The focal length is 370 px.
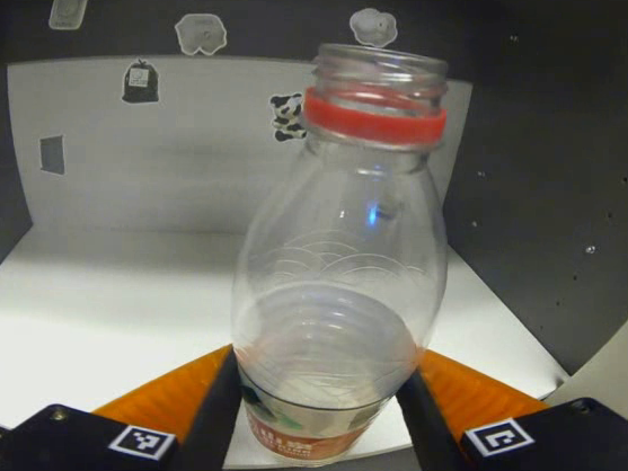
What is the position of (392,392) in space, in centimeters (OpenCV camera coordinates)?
(2.6, 6.3, 11.2)

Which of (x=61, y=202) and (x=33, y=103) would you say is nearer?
(x=33, y=103)

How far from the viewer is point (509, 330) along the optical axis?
287 millimetres

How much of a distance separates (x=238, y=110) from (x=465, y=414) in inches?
12.53

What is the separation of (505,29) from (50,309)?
51.6 cm

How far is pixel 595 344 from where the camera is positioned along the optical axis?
7.86 inches

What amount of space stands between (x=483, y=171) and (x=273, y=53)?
0.253 meters

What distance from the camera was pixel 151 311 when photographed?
0.269m

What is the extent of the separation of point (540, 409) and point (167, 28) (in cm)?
37.2

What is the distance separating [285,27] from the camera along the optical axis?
27.4cm

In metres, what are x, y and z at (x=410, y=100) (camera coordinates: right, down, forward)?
(0.021, -0.032, 0.069)

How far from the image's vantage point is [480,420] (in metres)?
0.084

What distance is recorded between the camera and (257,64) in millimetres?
291

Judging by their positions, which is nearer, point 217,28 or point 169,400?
point 169,400

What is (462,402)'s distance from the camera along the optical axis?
96mm

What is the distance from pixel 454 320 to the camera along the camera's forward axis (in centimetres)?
30.3

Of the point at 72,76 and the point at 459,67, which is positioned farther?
the point at 459,67
